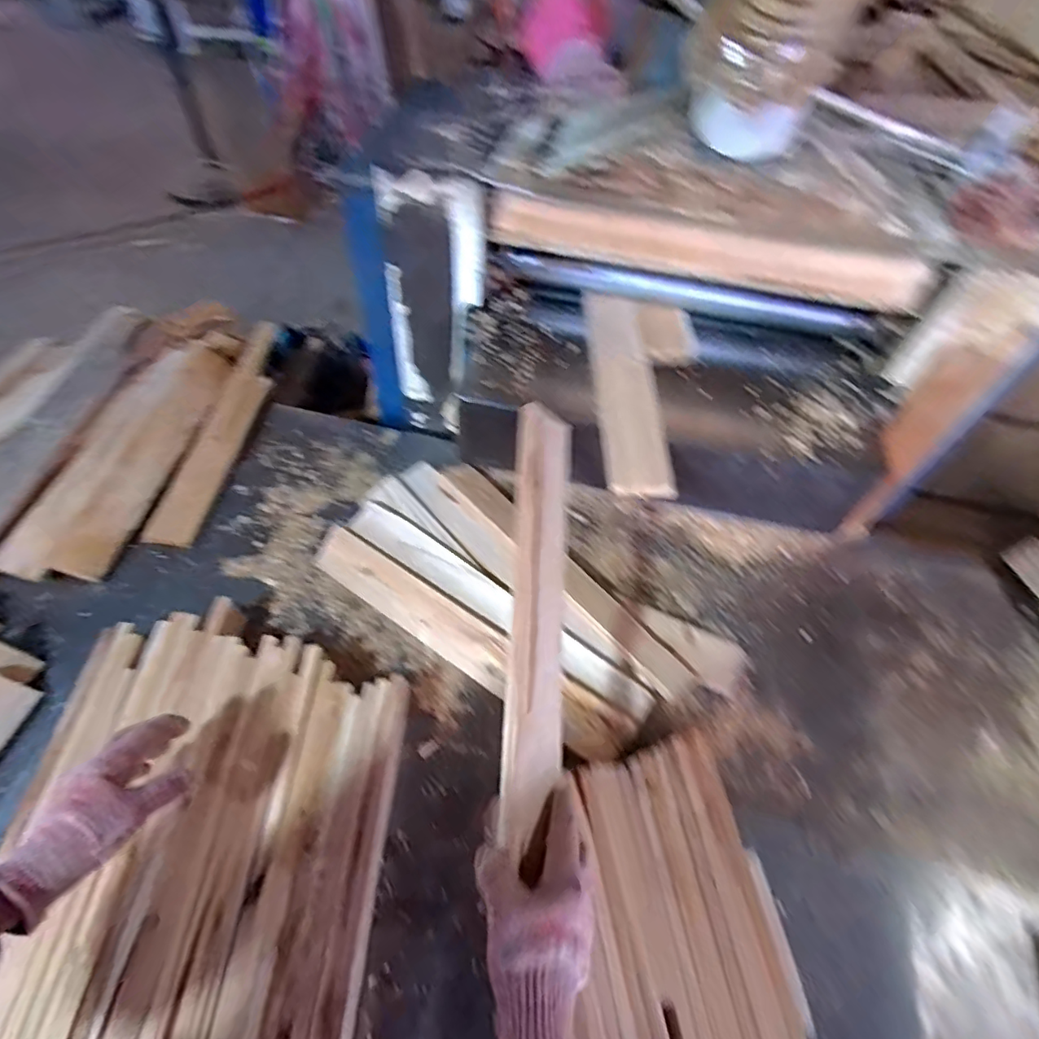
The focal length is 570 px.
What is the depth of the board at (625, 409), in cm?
71.8
